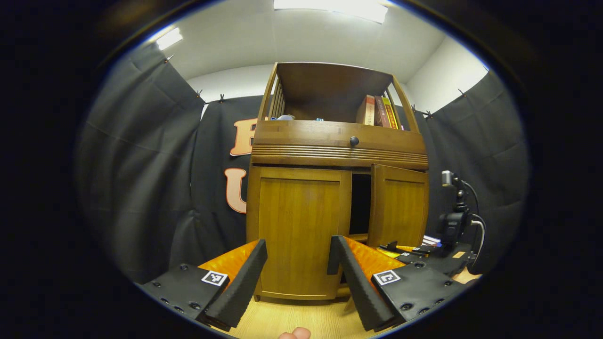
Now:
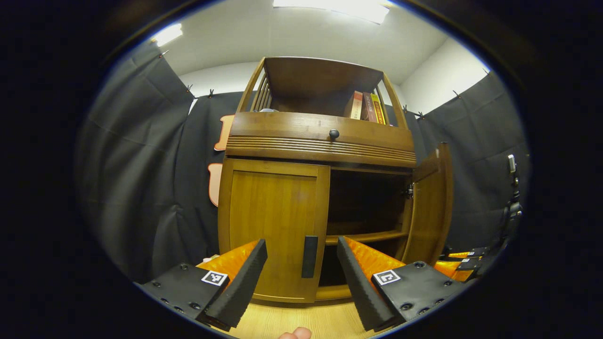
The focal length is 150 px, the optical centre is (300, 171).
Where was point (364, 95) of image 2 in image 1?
[376, 99]
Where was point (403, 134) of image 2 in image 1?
[415, 138]
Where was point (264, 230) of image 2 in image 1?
[292, 233]
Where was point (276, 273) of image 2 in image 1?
[301, 273]
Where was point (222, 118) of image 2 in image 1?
[236, 124]
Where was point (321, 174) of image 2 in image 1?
[344, 179]
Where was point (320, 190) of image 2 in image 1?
[343, 194]
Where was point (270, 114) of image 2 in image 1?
[292, 123]
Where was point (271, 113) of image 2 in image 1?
[292, 122]
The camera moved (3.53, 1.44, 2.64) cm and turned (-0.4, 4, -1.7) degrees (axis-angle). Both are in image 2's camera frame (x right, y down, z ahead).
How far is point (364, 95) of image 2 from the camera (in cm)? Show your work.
Same point in image 1: (376, 99)
Lens distortion: too large to triangulate
Depth by eye ≈ 56.4 cm
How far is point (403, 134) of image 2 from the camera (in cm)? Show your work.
Same point in image 1: (415, 138)
Lens distortion: too large to triangulate
Depth by eye ≈ 37.9 cm
